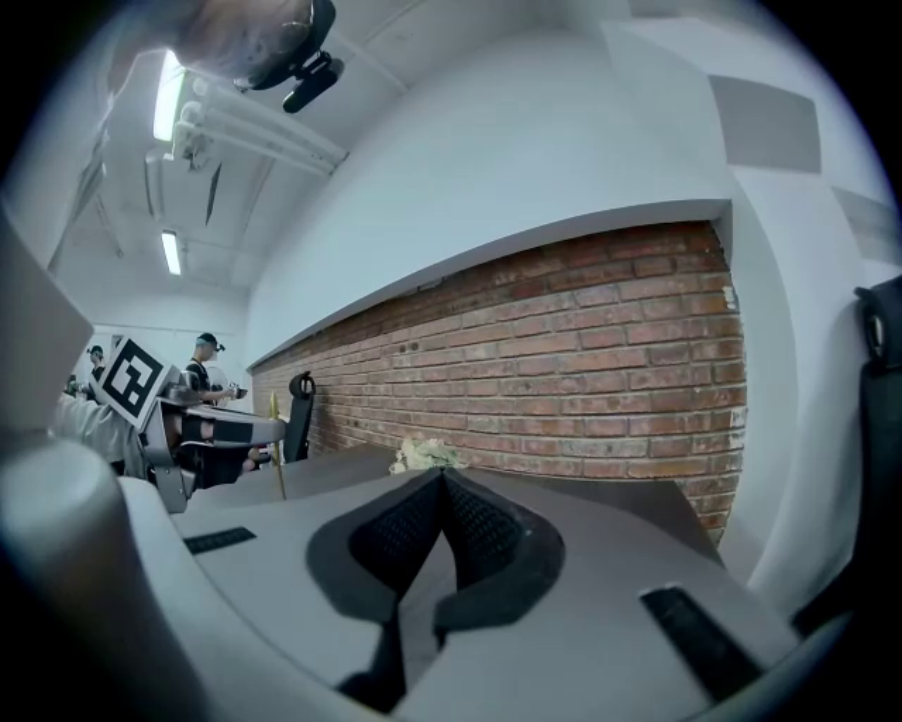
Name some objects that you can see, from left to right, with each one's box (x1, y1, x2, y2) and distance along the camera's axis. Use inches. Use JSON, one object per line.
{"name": "black office chair", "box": [283, 372, 316, 463], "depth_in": 45.2}
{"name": "crumpled cream cloth", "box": [389, 439, 467, 475], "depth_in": 21.8}

